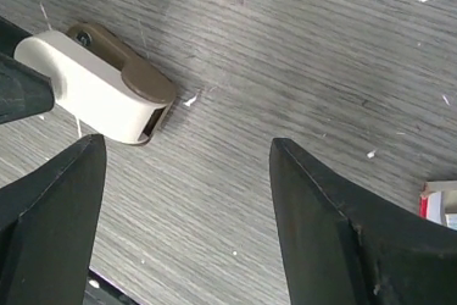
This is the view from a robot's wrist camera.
end effector approach offset of the stapler at [104, 82]: 1.8 inches
the stapler at [104, 82] lateral side relative to the gripper: Left
